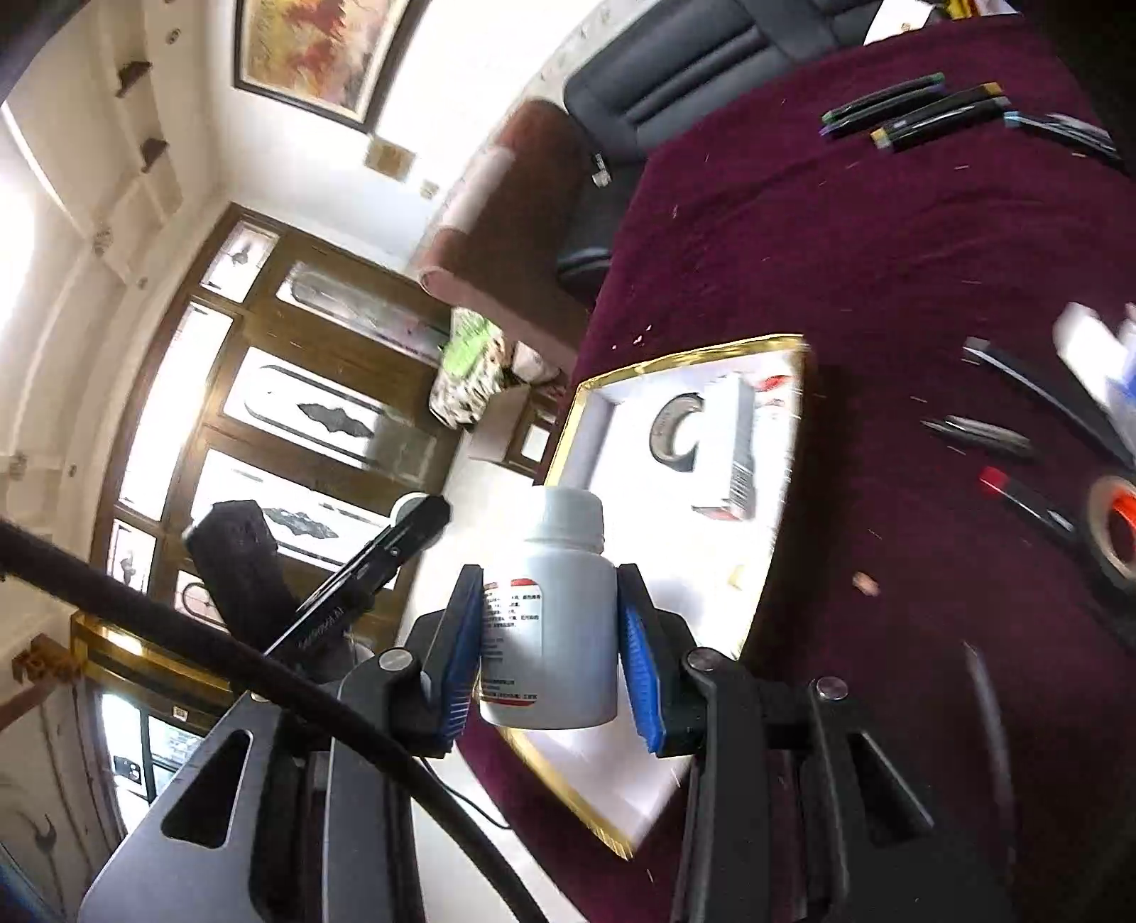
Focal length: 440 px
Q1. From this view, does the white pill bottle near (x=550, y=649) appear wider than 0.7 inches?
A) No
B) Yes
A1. B

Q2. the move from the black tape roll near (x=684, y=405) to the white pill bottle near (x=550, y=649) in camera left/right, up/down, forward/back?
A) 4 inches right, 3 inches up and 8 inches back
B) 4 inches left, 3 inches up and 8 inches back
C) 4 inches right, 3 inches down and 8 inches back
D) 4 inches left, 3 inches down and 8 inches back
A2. D

